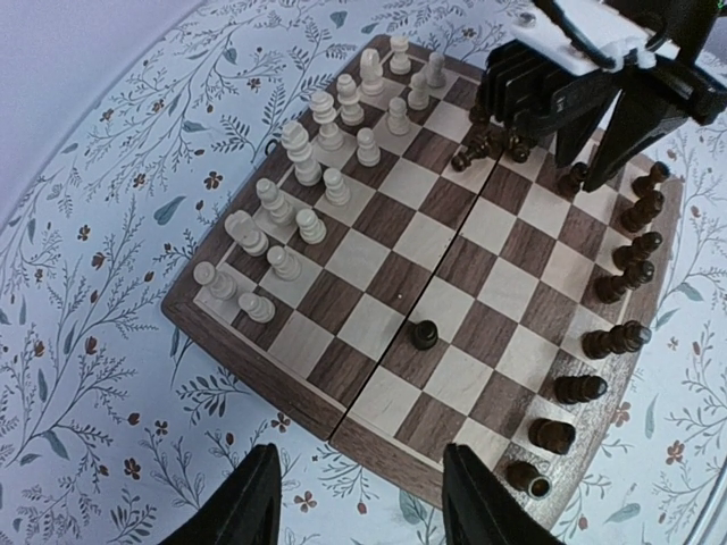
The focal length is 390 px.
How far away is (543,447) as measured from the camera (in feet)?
0.560

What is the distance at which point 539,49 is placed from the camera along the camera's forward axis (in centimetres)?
11.1

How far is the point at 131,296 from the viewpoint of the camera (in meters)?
0.270

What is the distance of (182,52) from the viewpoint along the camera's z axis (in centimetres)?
35.8

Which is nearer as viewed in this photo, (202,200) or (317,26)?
(202,200)

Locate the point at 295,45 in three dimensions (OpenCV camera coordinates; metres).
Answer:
(-0.063, -0.218, 0.337)

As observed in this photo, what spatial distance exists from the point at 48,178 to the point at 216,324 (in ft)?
1.006

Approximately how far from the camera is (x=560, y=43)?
10.8 centimetres

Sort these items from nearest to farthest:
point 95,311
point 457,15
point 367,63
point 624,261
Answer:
point 624,261 < point 367,63 < point 95,311 < point 457,15

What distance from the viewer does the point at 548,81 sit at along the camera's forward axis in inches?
4.23

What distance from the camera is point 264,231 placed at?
0.810 feet

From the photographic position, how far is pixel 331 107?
0.227m

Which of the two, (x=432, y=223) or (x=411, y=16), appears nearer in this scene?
(x=432, y=223)

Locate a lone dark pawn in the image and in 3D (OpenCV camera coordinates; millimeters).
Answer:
[423,334], at (34, 36, 206)

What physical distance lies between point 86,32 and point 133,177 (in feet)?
0.717

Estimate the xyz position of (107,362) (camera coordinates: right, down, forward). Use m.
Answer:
(-0.200, 0.076, 0.255)

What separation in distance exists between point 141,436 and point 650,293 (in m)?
0.369

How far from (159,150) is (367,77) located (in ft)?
0.656

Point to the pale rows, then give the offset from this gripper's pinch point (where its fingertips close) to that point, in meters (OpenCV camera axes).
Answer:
[303,168], offset (-0.036, -0.114, 0.144)
